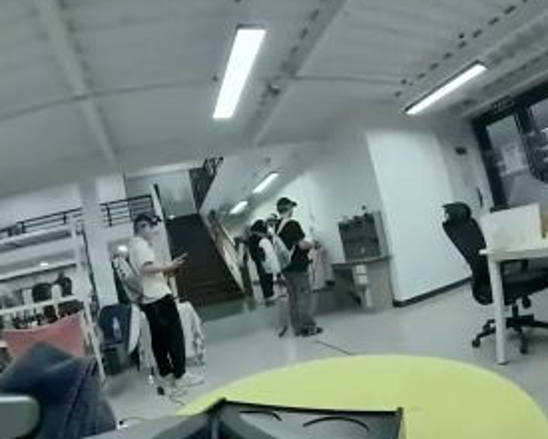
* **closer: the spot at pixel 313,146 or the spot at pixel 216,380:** spot at pixel 216,380
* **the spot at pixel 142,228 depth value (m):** 2.63
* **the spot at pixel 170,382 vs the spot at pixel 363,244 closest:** spot at pixel 170,382
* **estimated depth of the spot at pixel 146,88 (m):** 2.82
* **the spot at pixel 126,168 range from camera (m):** 3.92
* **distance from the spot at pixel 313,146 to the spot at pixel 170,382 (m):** 4.21
